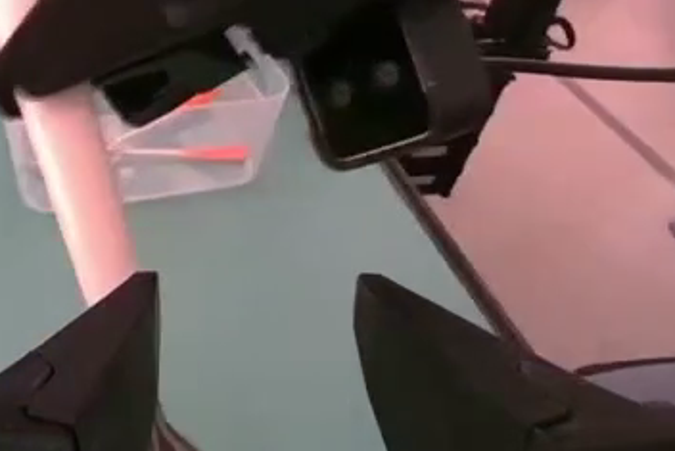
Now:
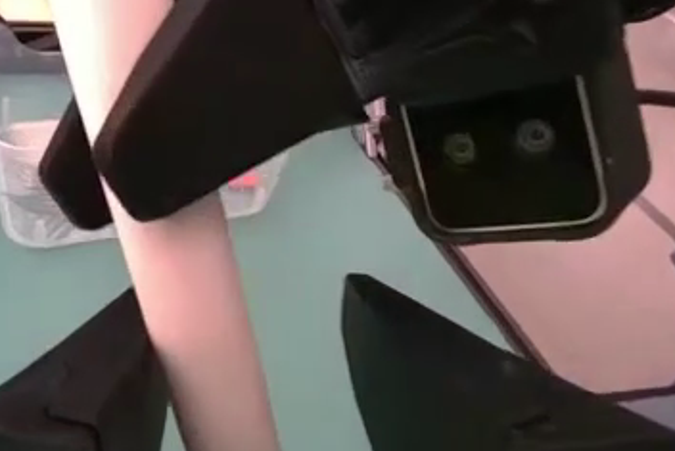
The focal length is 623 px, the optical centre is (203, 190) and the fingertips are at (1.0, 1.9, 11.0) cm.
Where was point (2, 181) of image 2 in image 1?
[18, 155]
